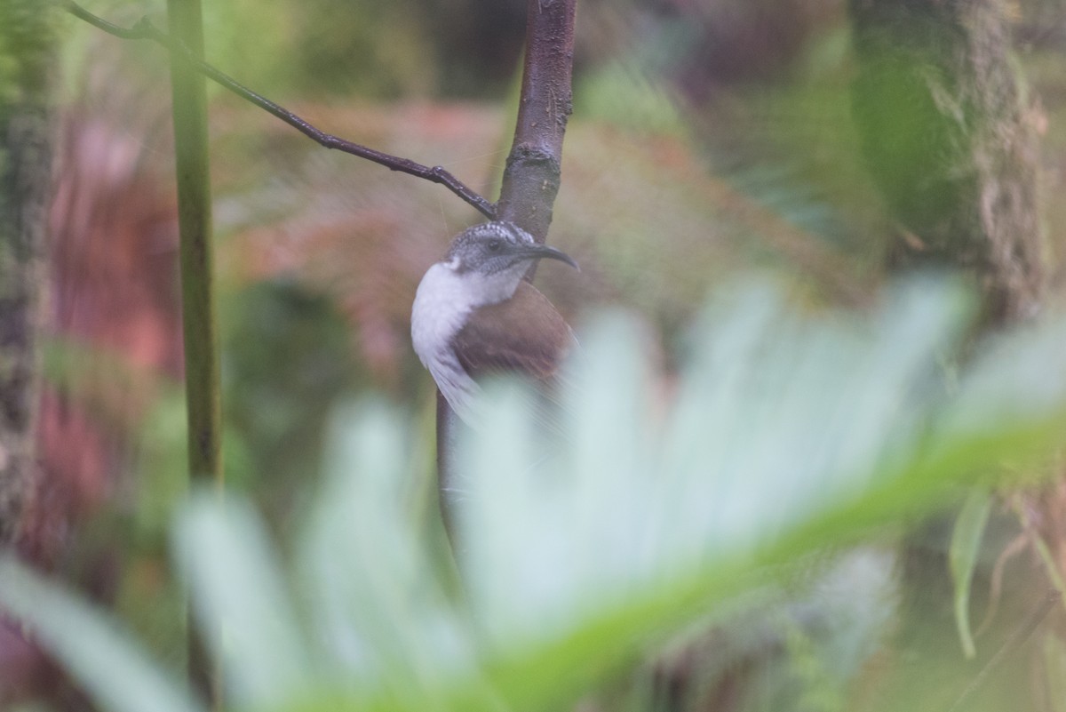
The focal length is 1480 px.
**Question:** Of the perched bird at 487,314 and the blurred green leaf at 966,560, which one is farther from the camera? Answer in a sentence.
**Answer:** The blurred green leaf is more distant.

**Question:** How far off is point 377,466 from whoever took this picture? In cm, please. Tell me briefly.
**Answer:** Depth: 34.1 centimetres.

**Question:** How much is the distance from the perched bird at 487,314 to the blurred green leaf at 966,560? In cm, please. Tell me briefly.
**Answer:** Somewhere around 30.1 centimetres.

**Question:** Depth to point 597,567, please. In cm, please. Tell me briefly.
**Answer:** 32.0 centimetres.

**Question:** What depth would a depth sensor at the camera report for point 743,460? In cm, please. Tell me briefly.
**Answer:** 33.3 centimetres from the camera.

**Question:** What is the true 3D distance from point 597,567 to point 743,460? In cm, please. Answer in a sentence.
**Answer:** That's roughly 4.2 centimetres.

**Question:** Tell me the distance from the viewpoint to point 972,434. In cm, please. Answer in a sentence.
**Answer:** I'd say 30.9 centimetres.

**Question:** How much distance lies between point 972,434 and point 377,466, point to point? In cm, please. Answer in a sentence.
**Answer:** I'd say 13.2 centimetres.

